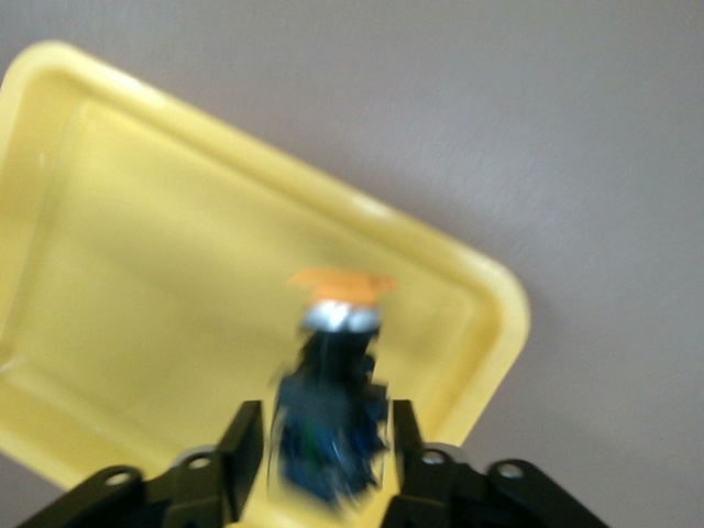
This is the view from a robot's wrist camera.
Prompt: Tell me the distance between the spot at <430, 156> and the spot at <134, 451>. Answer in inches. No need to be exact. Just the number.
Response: 11

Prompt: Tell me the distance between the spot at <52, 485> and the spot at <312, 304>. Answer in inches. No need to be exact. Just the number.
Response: 11

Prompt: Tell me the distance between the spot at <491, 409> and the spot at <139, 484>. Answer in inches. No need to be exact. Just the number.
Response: 8

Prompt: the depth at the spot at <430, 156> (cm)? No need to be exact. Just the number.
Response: 25

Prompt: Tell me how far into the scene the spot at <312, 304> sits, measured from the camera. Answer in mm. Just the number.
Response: 223

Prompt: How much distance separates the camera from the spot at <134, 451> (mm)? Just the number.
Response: 306

